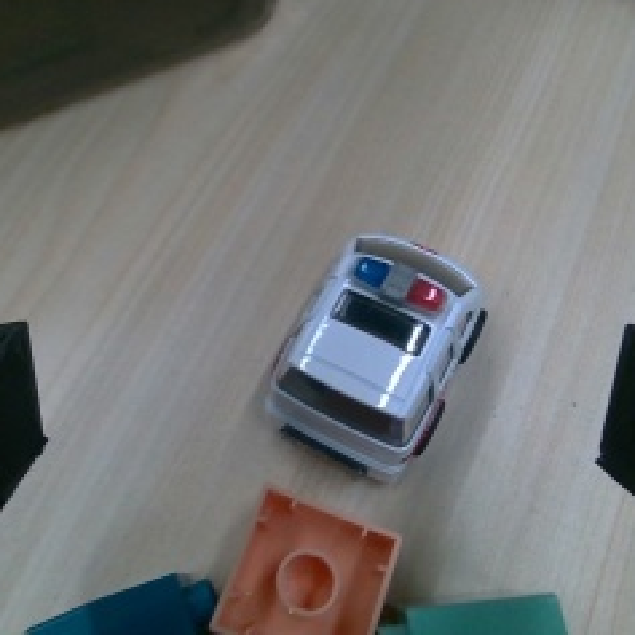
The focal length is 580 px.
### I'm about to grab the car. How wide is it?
0.04 m

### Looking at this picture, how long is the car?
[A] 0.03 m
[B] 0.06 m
[B] 0.06 m

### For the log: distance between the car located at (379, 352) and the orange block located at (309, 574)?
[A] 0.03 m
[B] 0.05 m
[B] 0.05 m

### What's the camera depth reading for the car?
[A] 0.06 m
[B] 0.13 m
[B] 0.13 m

